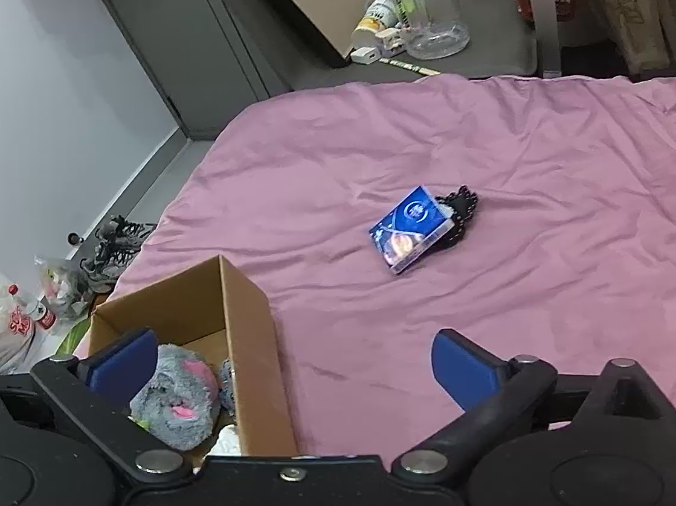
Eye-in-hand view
Would the grey plush toy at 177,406 appear on the left or right if this photo were shown mirrored? Answer: Right.
To put the cardboard box at 207,309 dead centre, is aiming the camera a bit more to the right the correct fix? Answer: No.
